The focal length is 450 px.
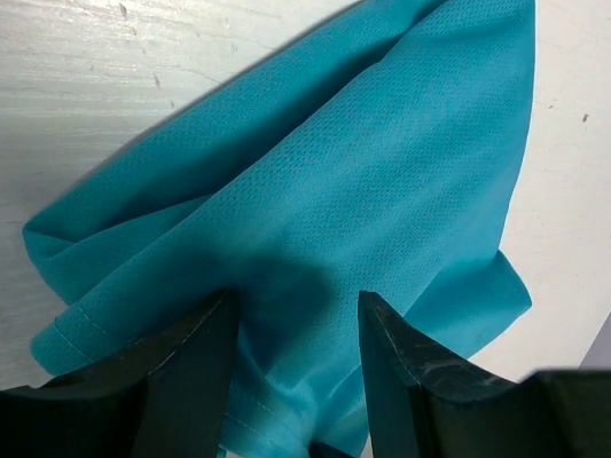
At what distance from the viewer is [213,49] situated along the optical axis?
0.136 m

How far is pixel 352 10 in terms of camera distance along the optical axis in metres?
0.152

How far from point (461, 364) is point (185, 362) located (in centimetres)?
5.5

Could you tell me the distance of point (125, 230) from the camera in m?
0.134

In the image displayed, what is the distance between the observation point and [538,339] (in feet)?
1.569

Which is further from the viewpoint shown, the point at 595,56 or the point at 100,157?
the point at 595,56

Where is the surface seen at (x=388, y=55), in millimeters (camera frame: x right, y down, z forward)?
(28, -59, 155)

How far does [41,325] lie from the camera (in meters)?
0.141

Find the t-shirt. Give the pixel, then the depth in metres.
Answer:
(344, 189), 0.160 metres

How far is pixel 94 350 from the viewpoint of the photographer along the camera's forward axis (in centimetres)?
13.5

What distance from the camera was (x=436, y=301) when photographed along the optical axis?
0.780ft

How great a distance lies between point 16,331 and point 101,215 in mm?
46

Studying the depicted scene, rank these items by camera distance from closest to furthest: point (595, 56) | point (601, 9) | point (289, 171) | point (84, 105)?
1. point (84, 105)
2. point (289, 171)
3. point (601, 9)
4. point (595, 56)

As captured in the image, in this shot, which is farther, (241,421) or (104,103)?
(241,421)

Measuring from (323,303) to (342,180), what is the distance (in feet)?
0.157

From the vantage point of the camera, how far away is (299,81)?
150 mm

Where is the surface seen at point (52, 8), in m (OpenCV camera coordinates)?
(-0.060, -0.052, 0.109)

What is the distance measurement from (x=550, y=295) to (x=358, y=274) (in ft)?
1.137
